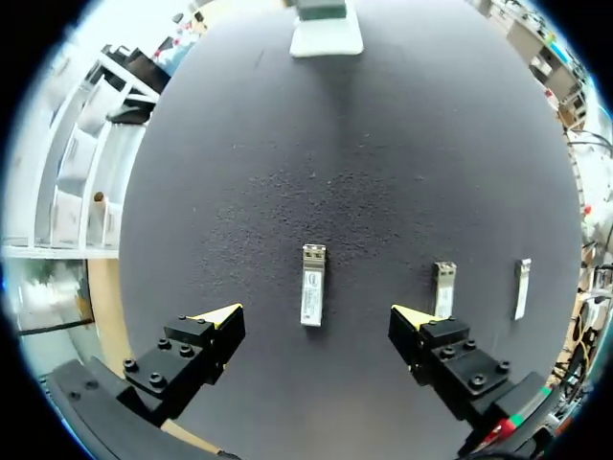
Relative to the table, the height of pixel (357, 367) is 0 millimetres.
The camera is 137 millimetres above the table.
